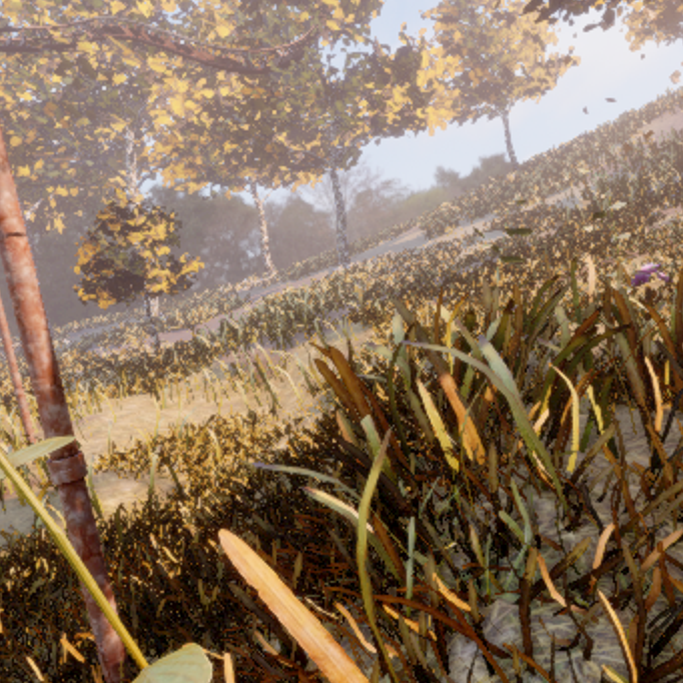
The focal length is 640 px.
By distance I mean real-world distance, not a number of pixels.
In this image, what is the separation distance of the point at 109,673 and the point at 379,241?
5144 centimetres

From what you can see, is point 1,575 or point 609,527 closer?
point 609,527

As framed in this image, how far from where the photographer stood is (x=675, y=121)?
138 feet

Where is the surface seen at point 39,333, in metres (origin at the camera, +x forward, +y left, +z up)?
(3.54, 1.71, 0.04)

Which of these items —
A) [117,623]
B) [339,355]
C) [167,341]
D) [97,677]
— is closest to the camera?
[117,623]

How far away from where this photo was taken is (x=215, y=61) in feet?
128

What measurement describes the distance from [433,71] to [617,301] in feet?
137

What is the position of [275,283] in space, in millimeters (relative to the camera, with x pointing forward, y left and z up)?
(54823, 5774, 4772)

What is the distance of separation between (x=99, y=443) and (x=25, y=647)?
7.44m

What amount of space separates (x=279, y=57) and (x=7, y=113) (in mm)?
23811

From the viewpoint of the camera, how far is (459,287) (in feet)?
58.5

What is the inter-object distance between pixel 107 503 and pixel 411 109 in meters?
35.4

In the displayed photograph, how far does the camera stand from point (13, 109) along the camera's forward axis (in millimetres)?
50126

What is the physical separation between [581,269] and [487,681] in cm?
1533

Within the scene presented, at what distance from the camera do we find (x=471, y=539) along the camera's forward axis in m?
2.56

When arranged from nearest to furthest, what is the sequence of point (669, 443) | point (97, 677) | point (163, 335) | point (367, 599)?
point (367, 599)
point (97, 677)
point (669, 443)
point (163, 335)

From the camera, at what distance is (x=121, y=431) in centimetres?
1328

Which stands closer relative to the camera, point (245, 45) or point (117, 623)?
point (117, 623)

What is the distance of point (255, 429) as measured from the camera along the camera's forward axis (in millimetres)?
12472

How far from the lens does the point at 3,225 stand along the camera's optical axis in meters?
3.49

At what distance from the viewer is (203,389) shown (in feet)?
61.4

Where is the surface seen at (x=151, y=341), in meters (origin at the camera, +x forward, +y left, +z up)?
(38.98, 11.78, -0.10)

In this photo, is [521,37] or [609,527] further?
[521,37]
